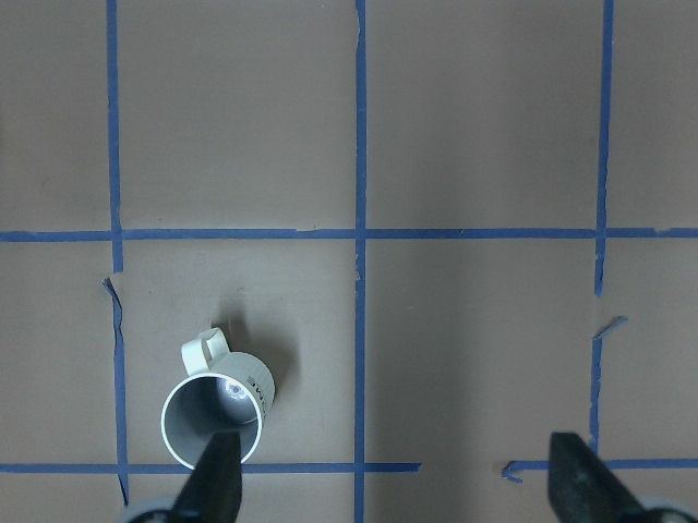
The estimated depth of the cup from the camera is 50.6 cm.
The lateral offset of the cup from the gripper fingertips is 13.9 cm to the left.
